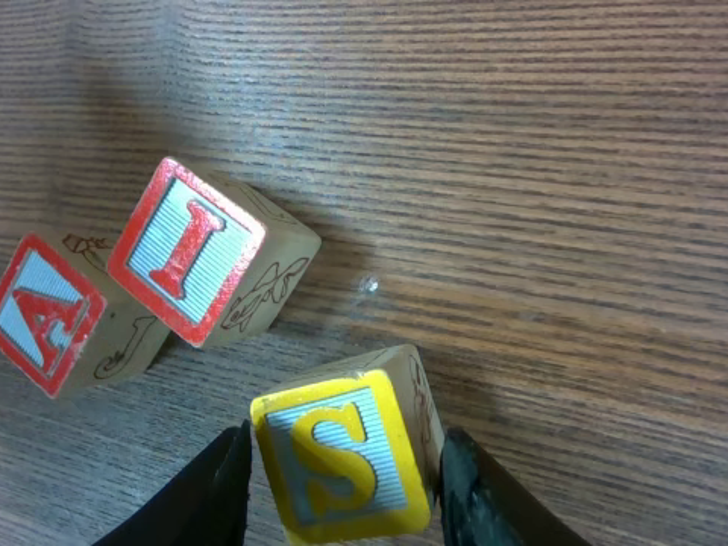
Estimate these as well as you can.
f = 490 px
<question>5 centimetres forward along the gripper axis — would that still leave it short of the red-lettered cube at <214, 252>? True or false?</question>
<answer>false</answer>
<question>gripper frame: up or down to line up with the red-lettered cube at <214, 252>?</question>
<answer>up</answer>
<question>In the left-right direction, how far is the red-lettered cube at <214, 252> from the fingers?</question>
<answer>left by 2.6 centimetres</answer>
